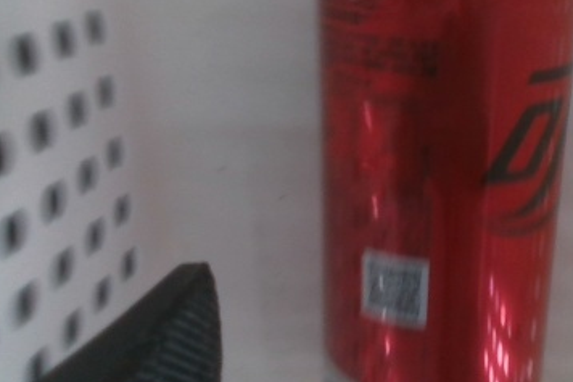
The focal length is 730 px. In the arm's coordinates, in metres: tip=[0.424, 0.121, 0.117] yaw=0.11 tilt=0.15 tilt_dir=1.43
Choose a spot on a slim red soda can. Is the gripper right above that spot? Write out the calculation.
Slim red soda can: at (445, 158)
Going straight down, the gripper lands at: (409, 227)
Gap right in the picture ≈ 0.009 m
Gap up in the picture ≈ 0.015 m
Picture right, in the arm's axes = (cos(yaw), sin(yaw)) = (cos(0.11), sin(0.11)) = (0.994, 0.110)
Picture up, in the arm's axes = (-sin(yaw), cos(yaw)) = (-0.110, 0.994)
Move = gap right × picture right + gap up × picture up = 0.009 × (0.994, 0.110) + 0.015 × (-0.110, 0.994) = (0.007, 0.016) m
Goal = tip + move = (0.424, 0.121) + (0.007, 0.016) = (0.431, 0.137) m
Distance to move = √(0.007² + 0.016²) = 0.017 m
Lined up (within 0.02 m)? 0.017 < 0.02, so yes
